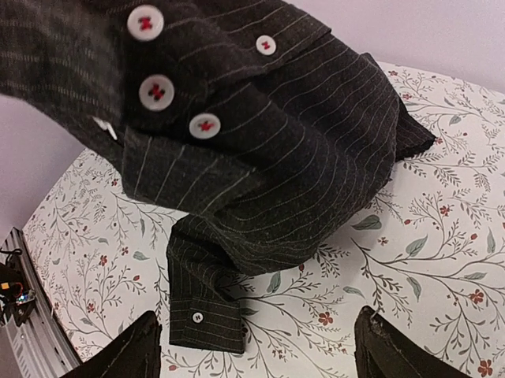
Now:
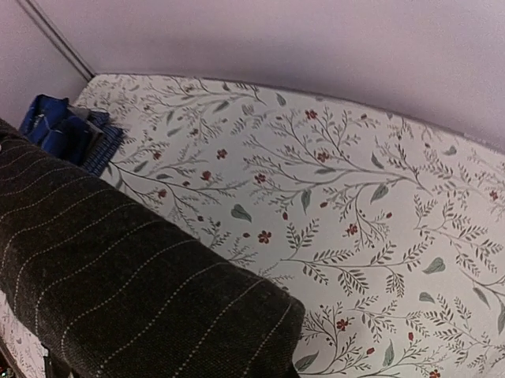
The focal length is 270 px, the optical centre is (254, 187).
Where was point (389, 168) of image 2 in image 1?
[459, 107]
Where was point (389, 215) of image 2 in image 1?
[465, 134]
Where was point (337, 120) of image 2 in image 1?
[414, 77]
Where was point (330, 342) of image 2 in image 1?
[436, 226]
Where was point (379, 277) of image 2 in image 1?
[468, 175]
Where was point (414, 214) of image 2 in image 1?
[484, 136]
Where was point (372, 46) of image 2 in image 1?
[437, 19]
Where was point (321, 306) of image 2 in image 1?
[424, 194]
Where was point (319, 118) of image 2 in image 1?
[400, 75]
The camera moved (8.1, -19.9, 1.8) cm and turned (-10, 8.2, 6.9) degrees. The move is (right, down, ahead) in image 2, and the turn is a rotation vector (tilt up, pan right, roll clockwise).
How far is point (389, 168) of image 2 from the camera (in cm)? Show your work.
In image 1: (459, 107)
Lens distortion: too large to triangulate
Estimated depth ≈ 32.5 cm
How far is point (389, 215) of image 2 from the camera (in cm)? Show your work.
In image 1: (465, 134)
Lens distortion: too large to triangulate
Estimated depth ≈ 30.2 cm
